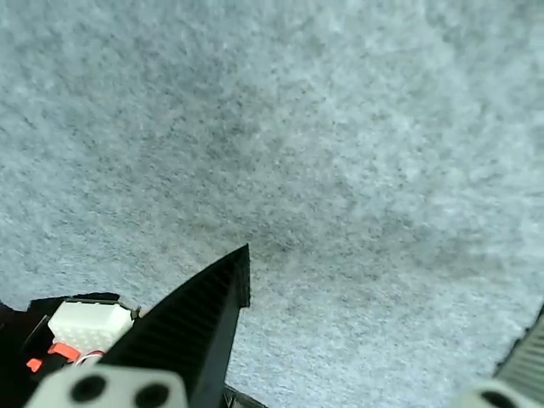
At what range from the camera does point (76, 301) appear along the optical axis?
24.2 centimetres

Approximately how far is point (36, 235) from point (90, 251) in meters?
0.028

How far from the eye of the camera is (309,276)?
0.520 ft

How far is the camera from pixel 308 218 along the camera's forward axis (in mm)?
133

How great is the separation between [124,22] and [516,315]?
0.529 feet

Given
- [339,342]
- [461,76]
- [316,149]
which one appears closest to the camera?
[461,76]

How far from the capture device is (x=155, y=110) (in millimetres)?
114

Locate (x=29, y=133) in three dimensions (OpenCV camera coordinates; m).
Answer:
(-0.087, -0.025, 0.138)

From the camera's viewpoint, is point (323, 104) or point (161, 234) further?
point (161, 234)

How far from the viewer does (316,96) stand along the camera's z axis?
9.8cm

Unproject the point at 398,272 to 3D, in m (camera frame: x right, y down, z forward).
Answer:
(0.047, 0.025, 0.142)

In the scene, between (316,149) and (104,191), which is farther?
(104,191)

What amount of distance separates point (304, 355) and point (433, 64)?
17.7cm

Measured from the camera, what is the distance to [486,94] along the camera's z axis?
87 mm

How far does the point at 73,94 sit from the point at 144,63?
0.031m

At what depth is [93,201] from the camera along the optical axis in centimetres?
15.8

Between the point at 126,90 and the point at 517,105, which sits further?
the point at 126,90

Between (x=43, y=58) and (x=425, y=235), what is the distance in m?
0.128

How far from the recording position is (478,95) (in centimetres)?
8.8

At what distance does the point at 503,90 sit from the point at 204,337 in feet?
0.295

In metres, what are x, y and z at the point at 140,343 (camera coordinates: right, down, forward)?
(-0.030, 0.031, 0.087)

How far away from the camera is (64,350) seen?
26.4 centimetres

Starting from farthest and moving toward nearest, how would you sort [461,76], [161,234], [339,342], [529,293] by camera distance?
1. [339,342]
2. [161,234]
3. [529,293]
4. [461,76]
